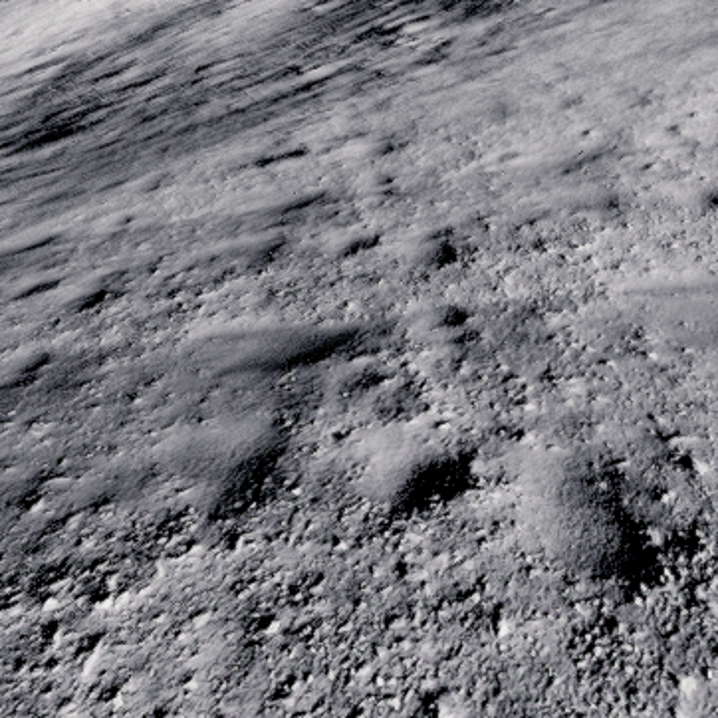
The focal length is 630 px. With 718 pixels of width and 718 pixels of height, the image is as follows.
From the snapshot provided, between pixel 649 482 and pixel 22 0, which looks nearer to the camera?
pixel 649 482

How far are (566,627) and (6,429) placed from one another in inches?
163

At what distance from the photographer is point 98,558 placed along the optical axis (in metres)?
3.63

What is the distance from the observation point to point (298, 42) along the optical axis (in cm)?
1975

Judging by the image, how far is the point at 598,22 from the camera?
1473 centimetres

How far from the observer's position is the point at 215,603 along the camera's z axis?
3.42 meters

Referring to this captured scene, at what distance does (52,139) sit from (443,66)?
10458 mm

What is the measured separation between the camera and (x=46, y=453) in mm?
4571

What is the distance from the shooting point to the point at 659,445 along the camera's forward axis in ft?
14.9

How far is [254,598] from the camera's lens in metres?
3.46

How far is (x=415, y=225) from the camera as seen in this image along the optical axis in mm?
8125

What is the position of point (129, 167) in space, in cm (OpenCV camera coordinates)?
(-462, -387, 1185)

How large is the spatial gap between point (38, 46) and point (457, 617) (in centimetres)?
3652

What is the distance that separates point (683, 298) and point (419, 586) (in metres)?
4.14

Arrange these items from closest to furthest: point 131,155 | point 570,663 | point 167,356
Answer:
point 570,663 < point 167,356 < point 131,155

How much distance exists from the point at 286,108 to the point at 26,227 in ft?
21.7

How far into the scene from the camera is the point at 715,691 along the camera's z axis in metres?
3.18

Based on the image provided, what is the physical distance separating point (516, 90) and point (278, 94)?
591 centimetres

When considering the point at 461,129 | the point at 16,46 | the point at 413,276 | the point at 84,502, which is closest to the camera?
the point at 84,502

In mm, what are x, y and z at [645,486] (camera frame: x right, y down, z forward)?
(1630, 703, 4233)

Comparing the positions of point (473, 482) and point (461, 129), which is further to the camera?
point (461, 129)

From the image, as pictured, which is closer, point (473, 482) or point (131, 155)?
point (473, 482)

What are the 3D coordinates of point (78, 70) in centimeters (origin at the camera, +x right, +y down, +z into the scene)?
(-1203, -1243, 2435)
